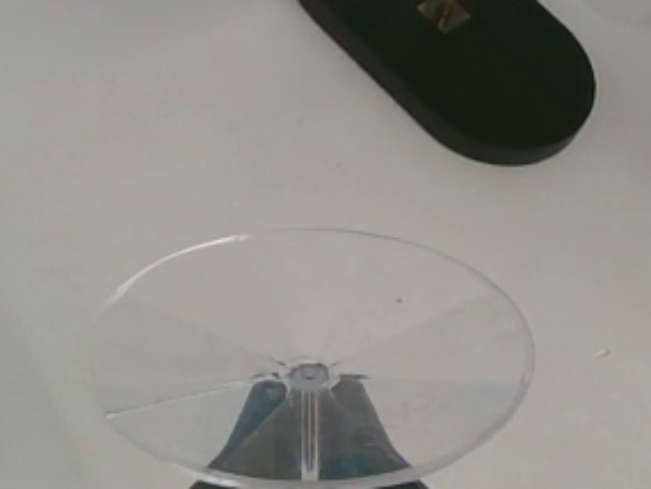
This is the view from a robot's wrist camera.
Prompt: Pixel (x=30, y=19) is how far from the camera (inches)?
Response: 20.3 inches

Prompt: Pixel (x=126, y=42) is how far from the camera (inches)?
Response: 20.5 inches

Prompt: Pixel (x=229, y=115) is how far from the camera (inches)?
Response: 20.0 inches

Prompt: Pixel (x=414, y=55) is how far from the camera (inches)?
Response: 21.0 inches

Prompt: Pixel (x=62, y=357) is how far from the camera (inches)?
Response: 16.6 inches

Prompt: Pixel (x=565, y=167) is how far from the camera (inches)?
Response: 20.9 inches

